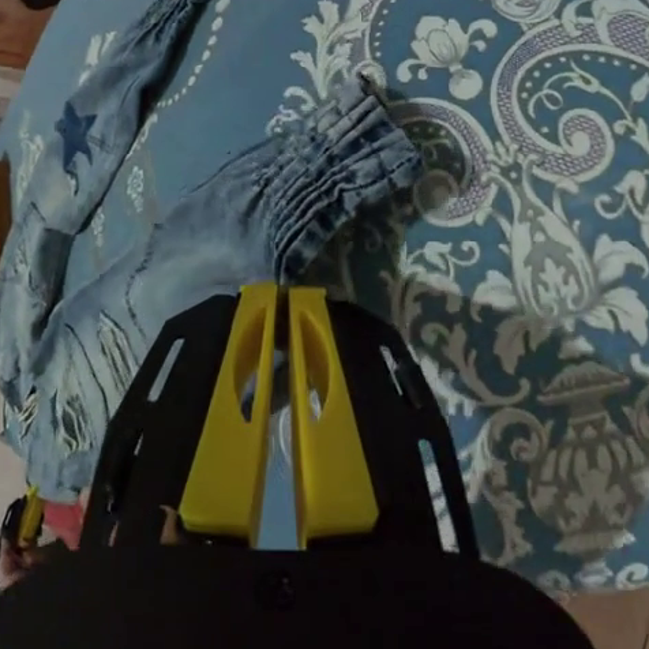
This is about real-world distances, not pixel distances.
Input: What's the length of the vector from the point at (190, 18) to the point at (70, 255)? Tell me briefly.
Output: Straight line: 43.7 cm.
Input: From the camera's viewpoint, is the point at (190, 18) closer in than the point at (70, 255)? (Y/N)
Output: Y
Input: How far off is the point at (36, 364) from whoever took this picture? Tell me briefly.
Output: About 63.9 cm.
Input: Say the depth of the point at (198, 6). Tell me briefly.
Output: About 31.1 cm.
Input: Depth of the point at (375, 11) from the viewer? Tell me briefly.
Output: Maybe 21.6 cm.
